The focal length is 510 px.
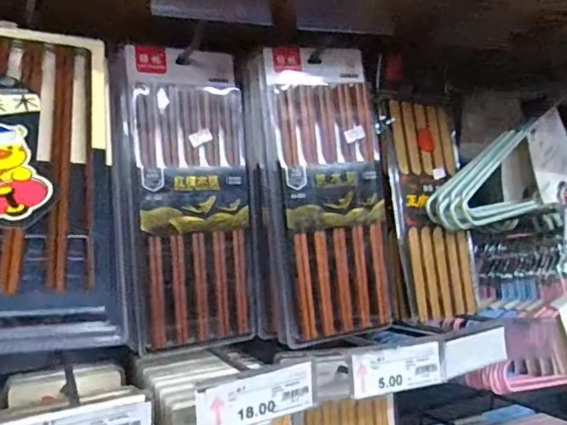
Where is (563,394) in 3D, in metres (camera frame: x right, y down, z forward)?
(0.531, 0.346, 0.974)

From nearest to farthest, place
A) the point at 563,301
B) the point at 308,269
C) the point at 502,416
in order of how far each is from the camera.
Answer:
1. the point at 308,269
2. the point at 563,301
3. the point at 502,416

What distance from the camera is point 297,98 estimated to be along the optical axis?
1.666 ft

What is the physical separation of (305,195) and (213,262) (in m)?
0.113

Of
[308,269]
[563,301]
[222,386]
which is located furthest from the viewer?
[563,301]

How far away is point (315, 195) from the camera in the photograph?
508mm

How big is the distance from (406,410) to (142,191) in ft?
2.041

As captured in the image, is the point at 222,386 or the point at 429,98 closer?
the point at 222,386

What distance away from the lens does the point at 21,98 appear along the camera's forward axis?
1.154ft

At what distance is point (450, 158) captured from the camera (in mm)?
649

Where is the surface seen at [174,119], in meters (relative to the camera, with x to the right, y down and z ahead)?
(-0.105, -0.091, 0.498)

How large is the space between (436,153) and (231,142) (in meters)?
0.266

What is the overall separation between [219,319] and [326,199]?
0.528ft

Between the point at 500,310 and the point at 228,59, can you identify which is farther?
the point at 500,310

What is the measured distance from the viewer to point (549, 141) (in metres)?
0.696

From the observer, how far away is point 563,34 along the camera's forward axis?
688 millimetres

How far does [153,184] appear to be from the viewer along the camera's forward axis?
48.3 cm

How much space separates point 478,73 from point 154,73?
17.28 inches

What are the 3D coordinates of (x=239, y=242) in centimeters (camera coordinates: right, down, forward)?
(-4.5, 3.1, 52.5)

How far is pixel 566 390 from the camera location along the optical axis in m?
1.025

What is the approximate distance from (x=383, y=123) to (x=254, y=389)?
33.9 cm

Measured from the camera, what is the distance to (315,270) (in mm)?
509
